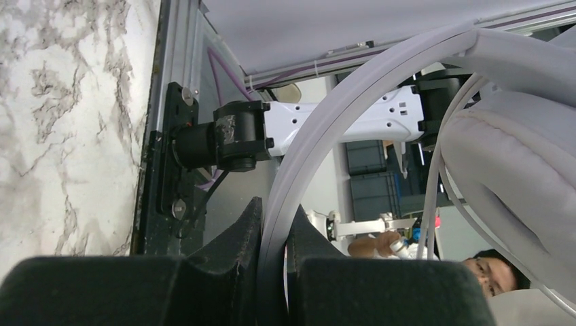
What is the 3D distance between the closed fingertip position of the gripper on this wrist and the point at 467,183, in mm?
86

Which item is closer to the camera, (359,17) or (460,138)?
(460,138)

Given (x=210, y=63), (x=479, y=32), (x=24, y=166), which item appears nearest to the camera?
(x=479, y=32)

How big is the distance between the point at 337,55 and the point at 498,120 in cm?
64.7

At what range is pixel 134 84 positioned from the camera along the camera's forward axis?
14.48 inches

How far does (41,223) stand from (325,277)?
0.981 ft

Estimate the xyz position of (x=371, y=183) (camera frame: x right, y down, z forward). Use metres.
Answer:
(0.553, 0.114, 2.021)

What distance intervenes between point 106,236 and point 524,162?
1.129 feet

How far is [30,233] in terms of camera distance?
0.233 metres

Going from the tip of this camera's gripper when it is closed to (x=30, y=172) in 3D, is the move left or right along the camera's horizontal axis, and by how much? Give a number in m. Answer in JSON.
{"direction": "left", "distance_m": 0.207}

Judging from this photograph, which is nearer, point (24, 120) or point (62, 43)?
point (24, 120)

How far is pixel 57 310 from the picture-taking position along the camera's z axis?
30mm

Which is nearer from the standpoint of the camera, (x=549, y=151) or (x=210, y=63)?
(x=549, y=151)

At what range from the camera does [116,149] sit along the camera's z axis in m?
0.327

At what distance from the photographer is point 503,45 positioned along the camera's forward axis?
83 mm

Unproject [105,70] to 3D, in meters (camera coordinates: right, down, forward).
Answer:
(-0.208, -0.108, 0.327)

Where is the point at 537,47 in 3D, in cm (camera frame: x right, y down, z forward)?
(7.0, -3.4, 8.3)

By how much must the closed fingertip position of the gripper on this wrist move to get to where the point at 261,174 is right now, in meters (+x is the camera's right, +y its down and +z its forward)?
(-0.070, 0.003, 0.619)

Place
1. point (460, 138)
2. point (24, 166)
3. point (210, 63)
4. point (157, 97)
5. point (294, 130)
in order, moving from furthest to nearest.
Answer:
point (210, 63) → point (157, 97) → point (294, 130) → point (24, 166) → point (460, 138)

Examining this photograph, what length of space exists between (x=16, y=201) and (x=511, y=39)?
31.9 cm

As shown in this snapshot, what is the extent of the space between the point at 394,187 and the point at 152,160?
1.861 metres

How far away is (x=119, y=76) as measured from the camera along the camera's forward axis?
0.346m

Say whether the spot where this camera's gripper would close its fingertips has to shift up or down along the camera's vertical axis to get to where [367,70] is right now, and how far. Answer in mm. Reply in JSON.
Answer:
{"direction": "up", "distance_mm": 47}

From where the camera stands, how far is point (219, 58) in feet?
2.044

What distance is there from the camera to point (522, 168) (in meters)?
0.090

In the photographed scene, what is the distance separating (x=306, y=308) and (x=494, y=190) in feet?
0.334

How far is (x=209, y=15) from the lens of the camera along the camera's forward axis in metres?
0.589
